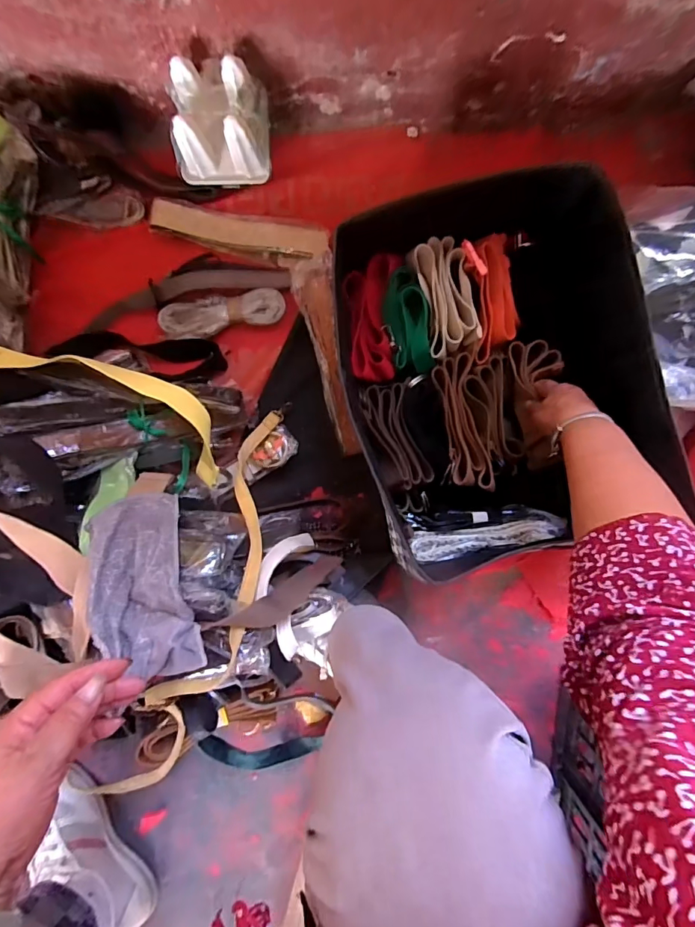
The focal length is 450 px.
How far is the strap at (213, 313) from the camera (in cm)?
63.3
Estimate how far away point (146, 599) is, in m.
0.453
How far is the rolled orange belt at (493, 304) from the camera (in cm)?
57.6
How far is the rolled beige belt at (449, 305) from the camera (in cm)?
58.0
